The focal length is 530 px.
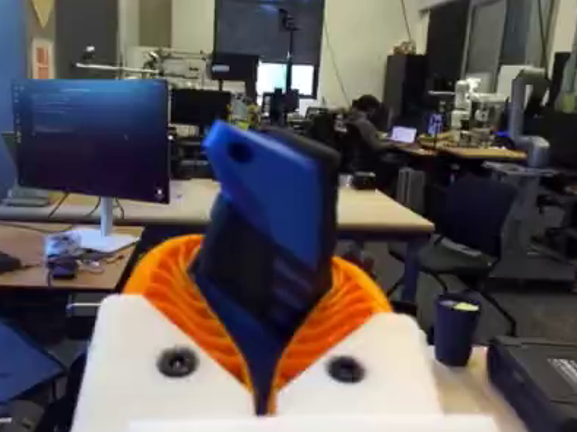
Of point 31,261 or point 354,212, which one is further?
point 354,212

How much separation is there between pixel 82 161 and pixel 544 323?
281.6 centimetres

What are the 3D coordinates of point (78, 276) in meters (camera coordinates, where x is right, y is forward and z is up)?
(-0.517, 1.282, -0.149)

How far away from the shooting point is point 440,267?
266.8cm

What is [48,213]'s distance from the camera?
6.334ft

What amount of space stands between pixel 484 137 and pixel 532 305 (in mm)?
2127

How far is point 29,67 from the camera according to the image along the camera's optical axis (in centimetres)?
285.2

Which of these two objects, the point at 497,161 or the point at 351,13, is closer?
the point at 497,161

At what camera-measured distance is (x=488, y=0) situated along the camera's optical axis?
6438mm

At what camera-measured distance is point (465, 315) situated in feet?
2.805

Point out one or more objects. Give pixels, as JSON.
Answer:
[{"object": "screwdriver", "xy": [269, 247]}]

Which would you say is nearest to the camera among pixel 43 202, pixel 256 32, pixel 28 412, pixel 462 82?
pixel 28 412

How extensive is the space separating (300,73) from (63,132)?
5355 millimetres

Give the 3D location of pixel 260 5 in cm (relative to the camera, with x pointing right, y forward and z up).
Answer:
(-34.5, 649.9, 257.1)

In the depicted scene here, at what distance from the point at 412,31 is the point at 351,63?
0.907 m

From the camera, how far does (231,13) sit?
6.492 meters

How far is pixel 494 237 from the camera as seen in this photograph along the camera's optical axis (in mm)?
2802

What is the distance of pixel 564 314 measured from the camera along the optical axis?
3.411 m
